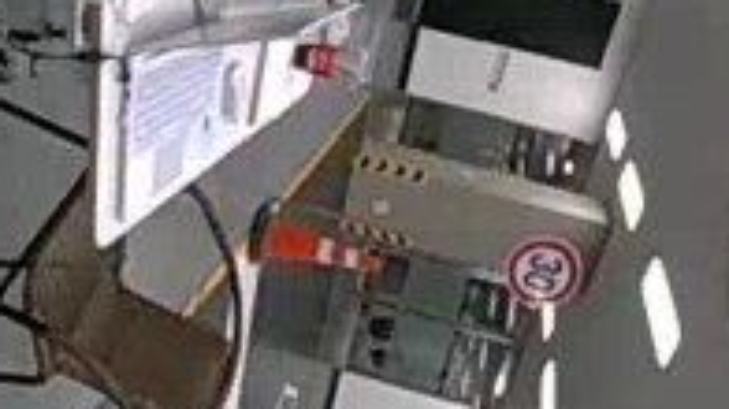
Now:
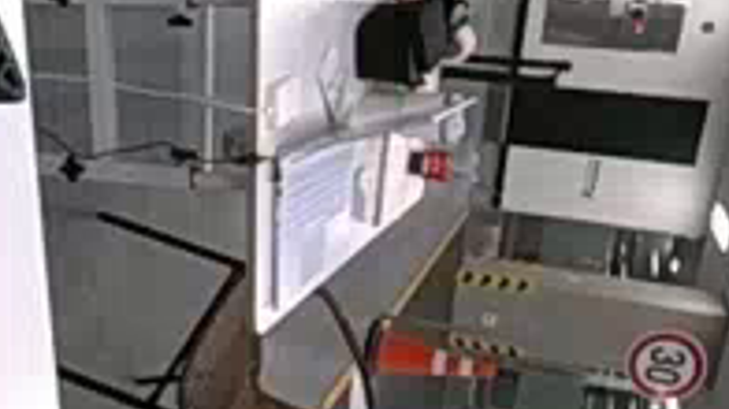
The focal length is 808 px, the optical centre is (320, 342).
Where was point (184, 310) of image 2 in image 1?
[49, 188]
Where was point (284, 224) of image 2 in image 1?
[134, 130]
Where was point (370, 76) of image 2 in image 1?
out of view
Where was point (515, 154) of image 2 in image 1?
[425, 37]
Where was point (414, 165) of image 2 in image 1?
[299, 59]
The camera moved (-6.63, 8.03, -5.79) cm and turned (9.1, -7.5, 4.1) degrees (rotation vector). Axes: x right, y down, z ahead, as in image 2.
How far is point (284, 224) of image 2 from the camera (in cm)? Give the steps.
Match in image 1: (134, 130)
Lens distortion: small
With the camera's turn undone = (134, 130) rotated by (-9.1, 7.5, -4.1) degrees = (237, 275)
Disparity in y = 275 - 224 = 51 px
Pixels from centre = 275 - 342 = -67 px
Depth = (focal length * move down - pixels from centre * move ahead) / disparity = (808 * 8.03 - (-67) * (-5.79)) / 51 = (6488.24 - 387.93) / 51 = 6100.31 / 51 = 119.6 cm
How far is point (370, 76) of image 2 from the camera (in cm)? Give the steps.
Match in image 1: out of view, so can't triangulate
Depth ≈ 148.3 cm
